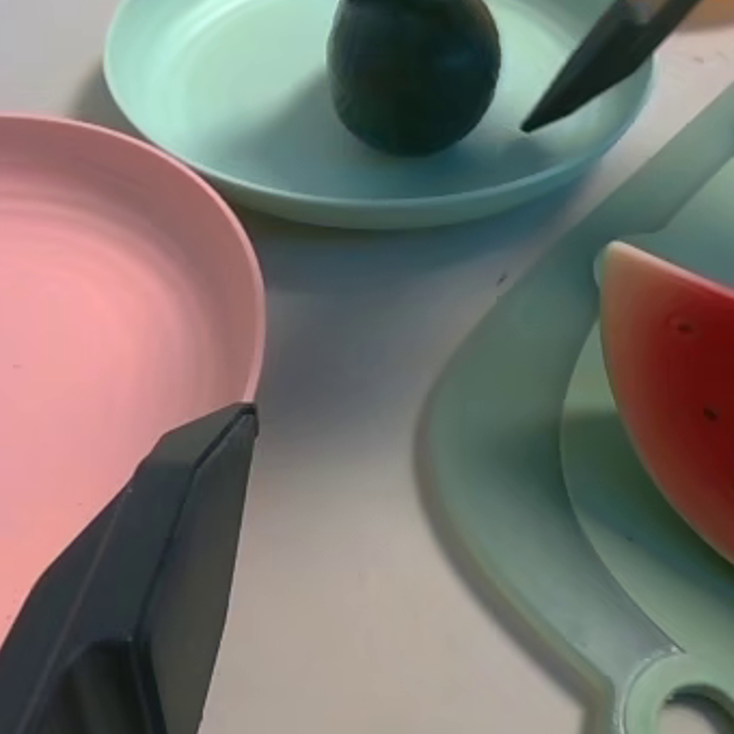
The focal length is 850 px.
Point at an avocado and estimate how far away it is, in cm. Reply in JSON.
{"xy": [415, 37], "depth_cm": 27.2}
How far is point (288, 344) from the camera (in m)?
0.260
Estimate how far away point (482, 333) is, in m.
0.259
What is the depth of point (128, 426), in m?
0.237
